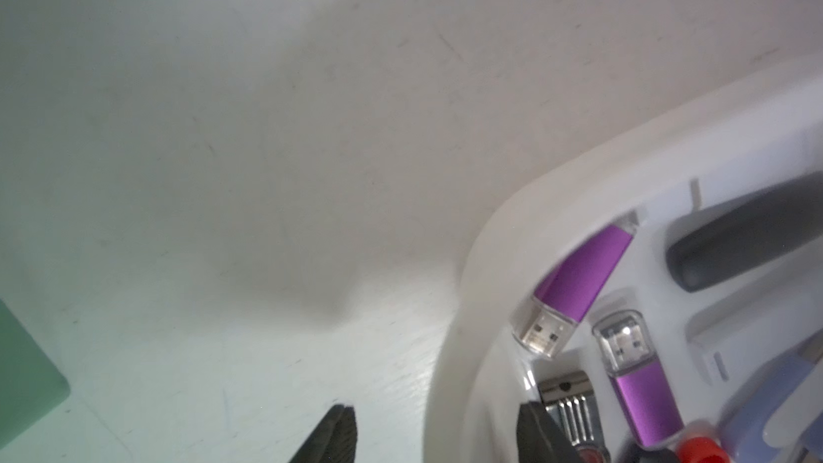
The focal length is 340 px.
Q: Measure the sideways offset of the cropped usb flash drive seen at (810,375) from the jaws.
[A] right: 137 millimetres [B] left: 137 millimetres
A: A
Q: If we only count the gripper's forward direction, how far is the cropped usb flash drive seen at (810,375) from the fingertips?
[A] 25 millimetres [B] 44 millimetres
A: A
